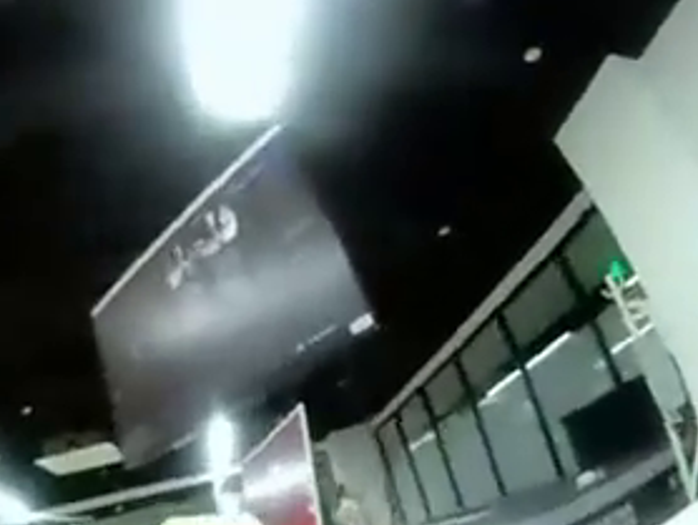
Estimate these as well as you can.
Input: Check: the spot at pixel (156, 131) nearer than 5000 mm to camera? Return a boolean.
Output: True
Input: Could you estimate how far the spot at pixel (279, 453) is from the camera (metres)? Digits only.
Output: 0.750
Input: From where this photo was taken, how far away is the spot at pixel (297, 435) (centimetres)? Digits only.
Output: 69.1
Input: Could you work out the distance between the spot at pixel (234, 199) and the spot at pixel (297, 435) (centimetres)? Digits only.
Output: 37.7
